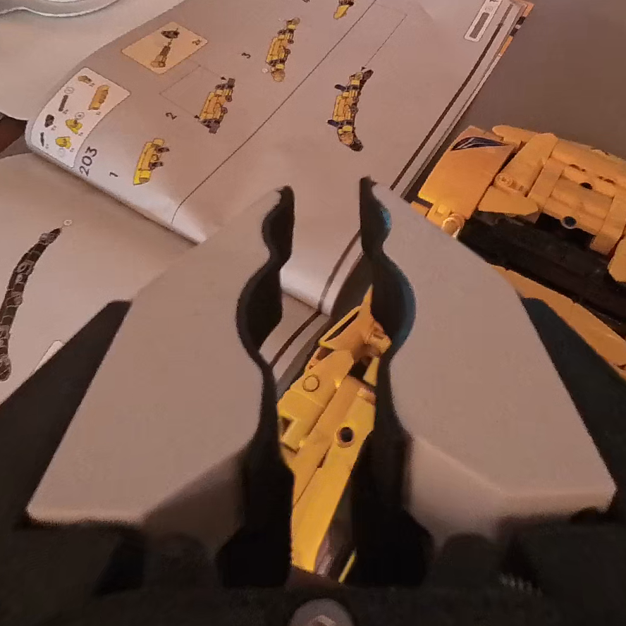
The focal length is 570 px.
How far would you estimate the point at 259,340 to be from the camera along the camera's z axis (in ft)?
0.357

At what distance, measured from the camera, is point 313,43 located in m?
0.335

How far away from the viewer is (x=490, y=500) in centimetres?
6.8

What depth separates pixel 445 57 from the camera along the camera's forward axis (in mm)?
326

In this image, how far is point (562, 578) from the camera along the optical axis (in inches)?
2.40

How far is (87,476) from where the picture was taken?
71 mm

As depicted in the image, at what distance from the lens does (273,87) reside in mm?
317

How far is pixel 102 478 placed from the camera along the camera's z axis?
0.233 feet
